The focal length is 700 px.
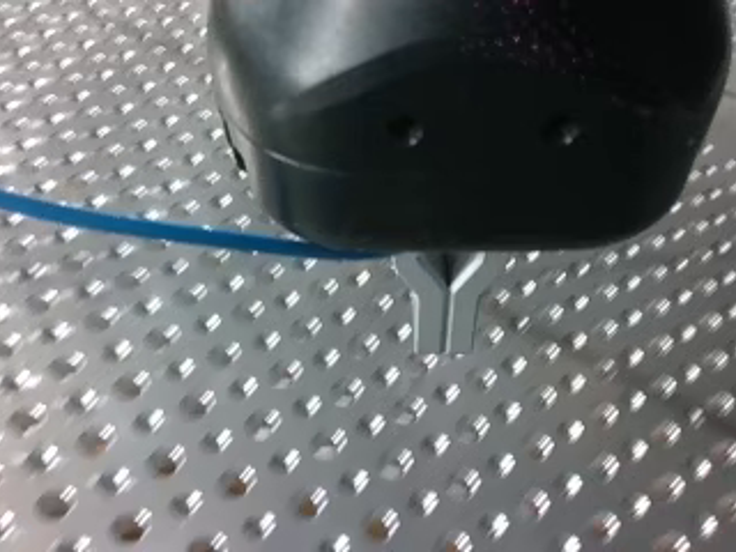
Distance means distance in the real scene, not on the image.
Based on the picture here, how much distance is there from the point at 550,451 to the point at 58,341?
0.492 feet

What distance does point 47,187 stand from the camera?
0.26 m

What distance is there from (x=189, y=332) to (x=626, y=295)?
0.523 feet

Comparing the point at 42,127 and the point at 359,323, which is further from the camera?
the point at 42,127

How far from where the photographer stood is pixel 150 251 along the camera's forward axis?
0.799 feet

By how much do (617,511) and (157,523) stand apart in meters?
0.12

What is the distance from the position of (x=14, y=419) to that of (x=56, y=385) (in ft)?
0.05

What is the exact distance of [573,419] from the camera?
215mm

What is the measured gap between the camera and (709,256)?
288mm

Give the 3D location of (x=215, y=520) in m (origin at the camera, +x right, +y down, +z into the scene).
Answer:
(-0.039, 0.062, 0.177)

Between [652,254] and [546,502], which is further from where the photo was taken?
[652,254]

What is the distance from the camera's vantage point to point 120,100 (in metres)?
0.31

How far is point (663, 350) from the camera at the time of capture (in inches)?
9.53

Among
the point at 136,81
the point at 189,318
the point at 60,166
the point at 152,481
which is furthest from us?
the point at 136,81

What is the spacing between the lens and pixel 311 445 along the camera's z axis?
196mm

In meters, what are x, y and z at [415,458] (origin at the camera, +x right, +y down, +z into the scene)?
(0.013, 0.052, 0.197)

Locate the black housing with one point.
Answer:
(470, 113)

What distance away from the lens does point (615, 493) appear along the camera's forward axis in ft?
0.65
